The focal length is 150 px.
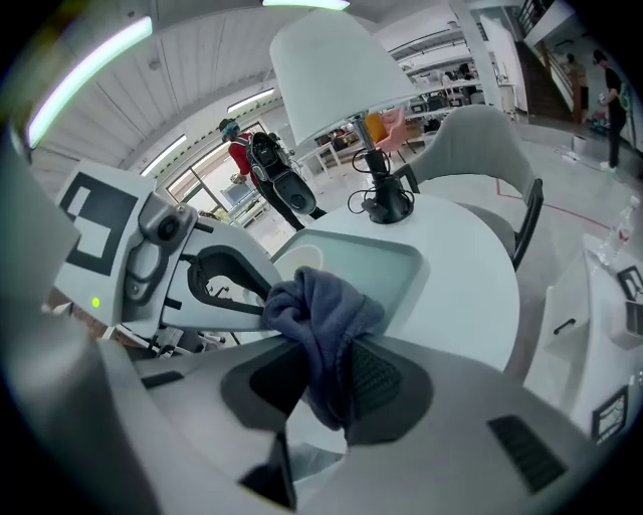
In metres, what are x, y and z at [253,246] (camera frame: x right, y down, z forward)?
(-0.066, -0.009, 0.132)

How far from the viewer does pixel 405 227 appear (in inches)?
10.09

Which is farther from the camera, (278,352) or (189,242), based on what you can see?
(189,242)

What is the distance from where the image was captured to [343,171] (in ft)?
10.446

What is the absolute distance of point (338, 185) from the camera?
272.4 centimetres

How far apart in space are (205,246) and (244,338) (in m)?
0.235

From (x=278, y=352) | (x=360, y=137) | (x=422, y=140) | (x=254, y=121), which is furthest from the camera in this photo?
(x=254, y=121)

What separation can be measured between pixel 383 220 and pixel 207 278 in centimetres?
29.4

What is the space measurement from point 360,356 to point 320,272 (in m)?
0.061

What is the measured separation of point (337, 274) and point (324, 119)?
0.224 metres

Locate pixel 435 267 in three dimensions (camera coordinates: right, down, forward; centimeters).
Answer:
(14.8, 1.5, 17.8)

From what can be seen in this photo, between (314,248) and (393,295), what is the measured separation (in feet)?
0.683

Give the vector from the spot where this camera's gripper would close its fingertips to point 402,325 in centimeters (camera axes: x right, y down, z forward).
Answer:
(9.4, 2.6, 4.7)

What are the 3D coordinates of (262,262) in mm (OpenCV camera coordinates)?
(-57, 5, 132)

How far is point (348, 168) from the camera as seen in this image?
318.9 centimetres

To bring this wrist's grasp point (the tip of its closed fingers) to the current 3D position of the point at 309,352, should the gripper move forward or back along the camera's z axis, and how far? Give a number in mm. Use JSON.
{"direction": "back", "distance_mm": 22}

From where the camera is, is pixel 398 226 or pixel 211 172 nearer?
pixel 398 226

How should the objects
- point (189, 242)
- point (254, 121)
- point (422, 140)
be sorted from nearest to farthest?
1. point (189, 242)
2. point (422, 140)
3. point (254, 121)

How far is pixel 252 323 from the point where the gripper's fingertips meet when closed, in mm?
51

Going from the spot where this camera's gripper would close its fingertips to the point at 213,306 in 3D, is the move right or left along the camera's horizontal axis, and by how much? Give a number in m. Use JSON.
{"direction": "left", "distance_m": 0.078}

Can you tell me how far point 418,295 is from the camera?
0.548 ft

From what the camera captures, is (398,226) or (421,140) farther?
(421,140)

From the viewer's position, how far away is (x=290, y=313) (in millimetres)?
98

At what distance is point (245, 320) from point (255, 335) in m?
0.184

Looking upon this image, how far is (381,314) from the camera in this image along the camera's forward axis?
0.336 ft

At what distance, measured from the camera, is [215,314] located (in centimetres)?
9.6

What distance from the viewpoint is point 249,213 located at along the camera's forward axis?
7.392 ft
